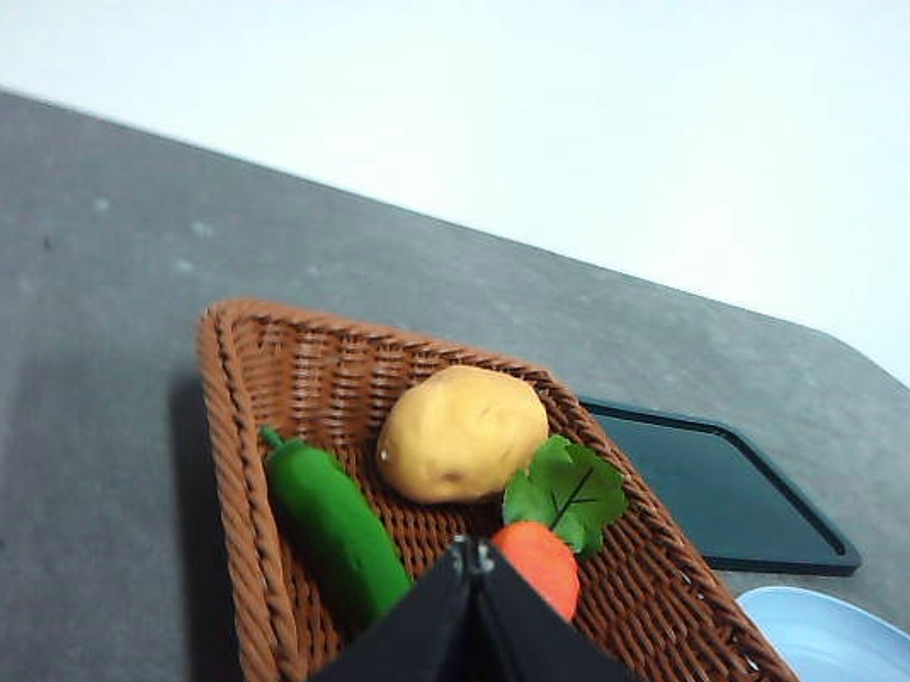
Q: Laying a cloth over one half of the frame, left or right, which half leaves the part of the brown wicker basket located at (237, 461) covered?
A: left
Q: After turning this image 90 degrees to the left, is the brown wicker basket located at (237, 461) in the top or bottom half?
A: bottom
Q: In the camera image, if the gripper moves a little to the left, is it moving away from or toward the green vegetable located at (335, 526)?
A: toward
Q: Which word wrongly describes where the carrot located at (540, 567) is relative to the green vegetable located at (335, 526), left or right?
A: left
